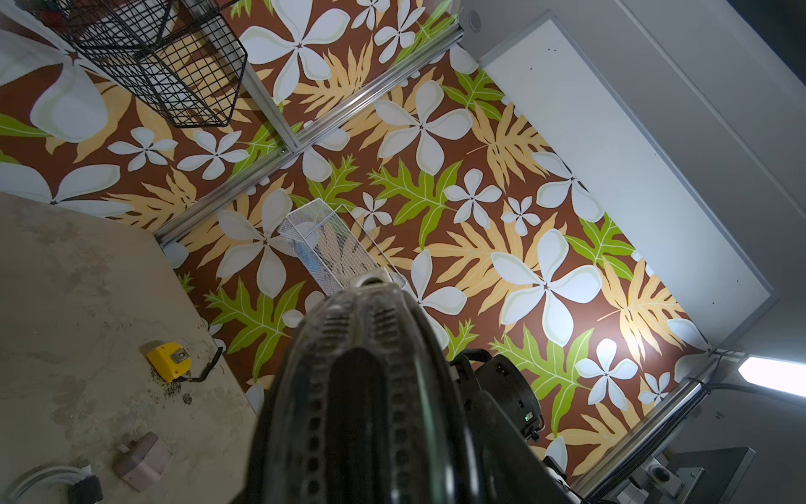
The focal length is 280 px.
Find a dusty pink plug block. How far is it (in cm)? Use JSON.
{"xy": [144, 461], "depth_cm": 34.1}
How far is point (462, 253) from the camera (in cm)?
71.3
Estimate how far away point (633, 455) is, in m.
0.621
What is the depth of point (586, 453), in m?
0.645
